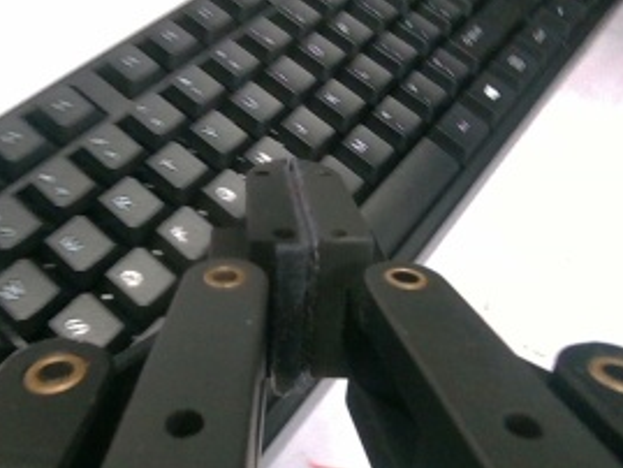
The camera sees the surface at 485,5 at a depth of 23.2 centimeters.
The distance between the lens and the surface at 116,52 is 16.7 centimeters.
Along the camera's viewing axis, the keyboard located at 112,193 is 14.1 centimeters out.
